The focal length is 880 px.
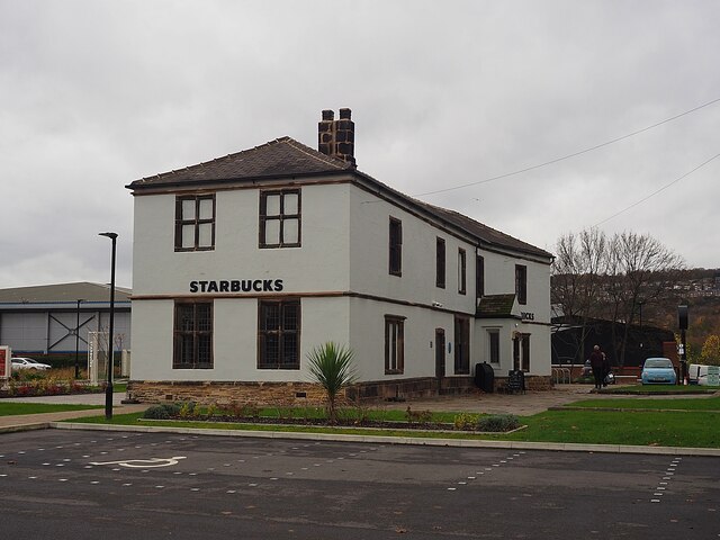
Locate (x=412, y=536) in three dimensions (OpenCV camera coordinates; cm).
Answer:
(56, 285, 945)

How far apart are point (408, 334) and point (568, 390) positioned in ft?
44.5

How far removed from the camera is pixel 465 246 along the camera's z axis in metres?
40.8

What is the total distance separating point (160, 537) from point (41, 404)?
22082 mm

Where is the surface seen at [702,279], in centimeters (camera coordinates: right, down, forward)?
(2735, 76, 7044)

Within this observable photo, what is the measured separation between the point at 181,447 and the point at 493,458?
636 cm

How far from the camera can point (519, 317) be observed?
42406 millimetres

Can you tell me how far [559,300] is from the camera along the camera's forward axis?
71.6 metres

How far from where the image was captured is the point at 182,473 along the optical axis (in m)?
14.2

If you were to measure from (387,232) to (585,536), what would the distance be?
2277cm

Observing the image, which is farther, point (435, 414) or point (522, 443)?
point (435, 414)

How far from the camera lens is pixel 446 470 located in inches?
572

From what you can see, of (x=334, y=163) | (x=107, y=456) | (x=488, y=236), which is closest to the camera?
(x=107, y=456)

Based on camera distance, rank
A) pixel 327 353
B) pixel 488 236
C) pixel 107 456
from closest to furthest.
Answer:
pixel 107 456 < pixel 327 353 < pixel 488 236

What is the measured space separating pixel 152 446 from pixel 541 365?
3105 centimetres

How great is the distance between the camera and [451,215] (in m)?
46.2

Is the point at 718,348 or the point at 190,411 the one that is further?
the point at 718,348

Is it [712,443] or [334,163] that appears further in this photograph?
[334,163]

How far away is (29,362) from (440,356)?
135 ft

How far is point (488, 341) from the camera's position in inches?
1663

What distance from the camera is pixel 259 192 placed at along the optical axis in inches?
1156

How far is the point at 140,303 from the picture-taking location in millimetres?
30547

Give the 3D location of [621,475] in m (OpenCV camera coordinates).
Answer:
(4.13, 3.24, 13.93)
